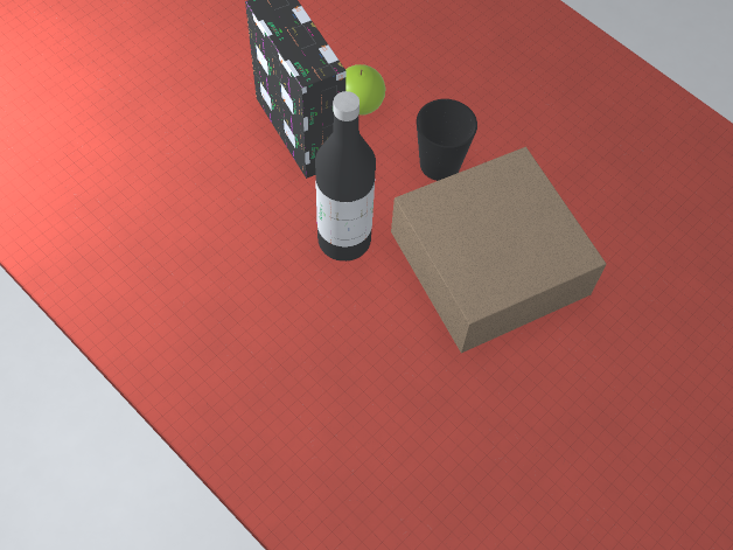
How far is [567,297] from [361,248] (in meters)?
0.292

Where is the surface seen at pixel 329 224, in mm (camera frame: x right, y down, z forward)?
(-49, -67, 1241)

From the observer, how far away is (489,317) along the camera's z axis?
118.4 cm

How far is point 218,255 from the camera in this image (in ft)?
4.311

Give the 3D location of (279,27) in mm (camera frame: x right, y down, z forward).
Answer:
(-116, -330, 1251)

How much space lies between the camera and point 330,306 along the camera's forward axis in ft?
4.199

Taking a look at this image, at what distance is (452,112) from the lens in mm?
1350

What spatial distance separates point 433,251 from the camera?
4.011 feet

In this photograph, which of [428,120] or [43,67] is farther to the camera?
[43,67]

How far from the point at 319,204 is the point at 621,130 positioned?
1.728ft

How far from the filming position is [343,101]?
107.0 cm

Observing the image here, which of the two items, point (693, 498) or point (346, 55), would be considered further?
point (346, 55)

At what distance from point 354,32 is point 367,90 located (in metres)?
0.186

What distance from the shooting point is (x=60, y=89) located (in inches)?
56.97

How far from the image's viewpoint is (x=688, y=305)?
129.6 centimetres

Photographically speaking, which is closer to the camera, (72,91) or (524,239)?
(524,239)

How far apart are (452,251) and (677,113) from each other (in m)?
0.504
